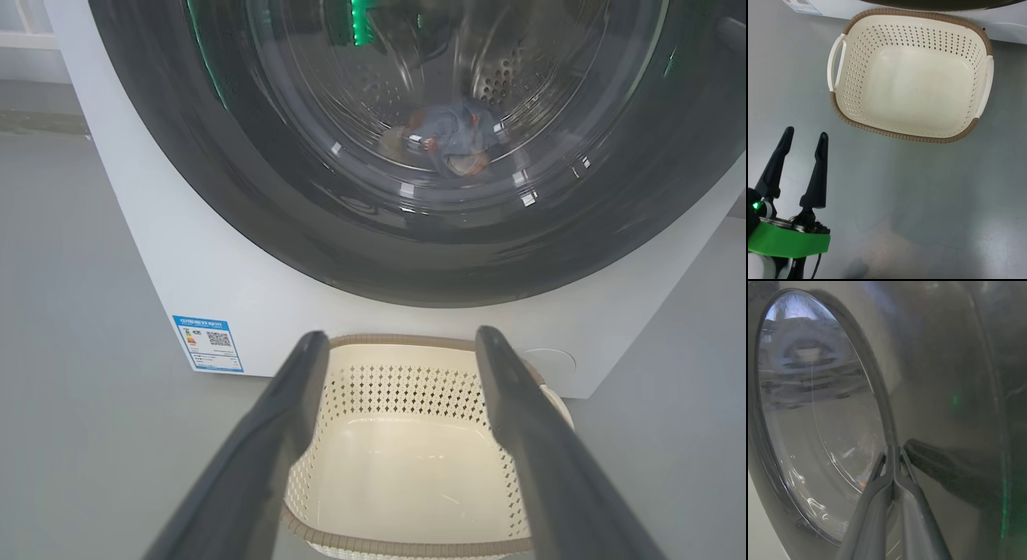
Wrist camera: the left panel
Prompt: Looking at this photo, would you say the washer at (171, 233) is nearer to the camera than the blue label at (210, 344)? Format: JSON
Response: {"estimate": true}

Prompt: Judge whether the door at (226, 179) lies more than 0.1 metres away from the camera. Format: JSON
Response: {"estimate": true}

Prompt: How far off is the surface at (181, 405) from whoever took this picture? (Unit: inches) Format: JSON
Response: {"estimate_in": 21.1}

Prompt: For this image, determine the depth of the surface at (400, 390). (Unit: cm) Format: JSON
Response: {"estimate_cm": 50.1}

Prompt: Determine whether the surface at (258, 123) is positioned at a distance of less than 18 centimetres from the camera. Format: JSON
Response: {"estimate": false}

